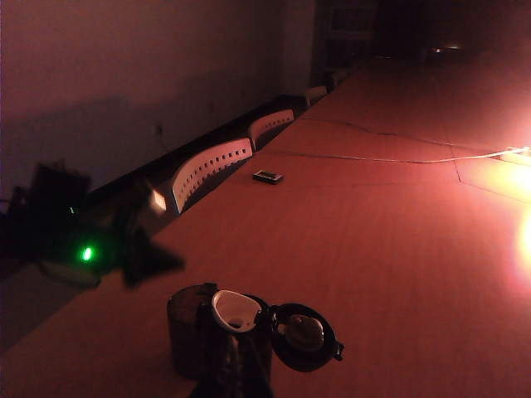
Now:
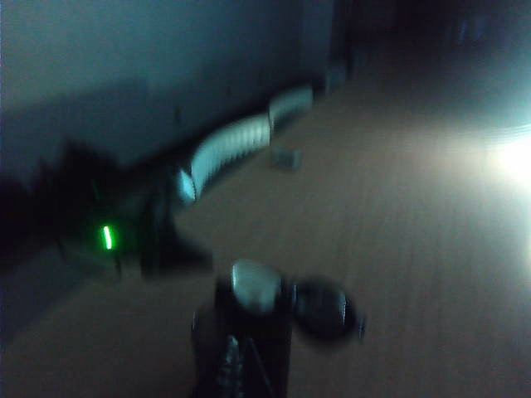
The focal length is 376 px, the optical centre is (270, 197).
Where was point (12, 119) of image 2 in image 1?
out of view
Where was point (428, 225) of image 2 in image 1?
[406, 240]
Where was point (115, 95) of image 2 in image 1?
[96, 110]
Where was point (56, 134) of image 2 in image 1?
[33, 149]
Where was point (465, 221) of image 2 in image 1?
[441, 236]
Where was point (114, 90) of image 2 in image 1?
[94, 105]
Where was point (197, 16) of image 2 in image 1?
[180, 34]
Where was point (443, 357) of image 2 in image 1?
[422, 370]
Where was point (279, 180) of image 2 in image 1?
[261, 196]
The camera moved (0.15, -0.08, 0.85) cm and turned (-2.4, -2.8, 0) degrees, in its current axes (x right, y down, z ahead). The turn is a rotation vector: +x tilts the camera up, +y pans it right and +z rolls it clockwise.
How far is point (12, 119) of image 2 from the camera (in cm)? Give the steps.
Same point in image 1: out of view, so can't triangulate
Estimated depth ~ 195.8 cm
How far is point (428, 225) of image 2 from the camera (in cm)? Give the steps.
Same point in image 1: (406, 240)
Lens distortion: small
Without the rotation = (406, 240) rotated by (2.4, 2.8, 0) degrees = (427, 225)
Parallax in x = 427 - 428 = -1 px, too small to triangulate
Estimated depth ~ 79.7 cm
